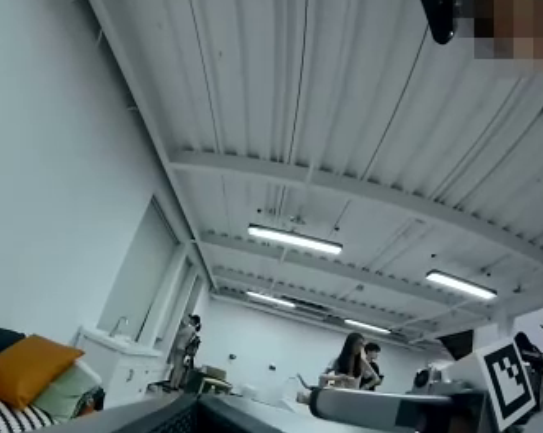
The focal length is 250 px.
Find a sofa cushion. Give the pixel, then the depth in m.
(25, 369), 0.61 m
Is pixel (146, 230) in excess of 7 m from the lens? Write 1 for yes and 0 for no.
0
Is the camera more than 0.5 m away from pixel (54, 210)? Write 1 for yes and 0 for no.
1
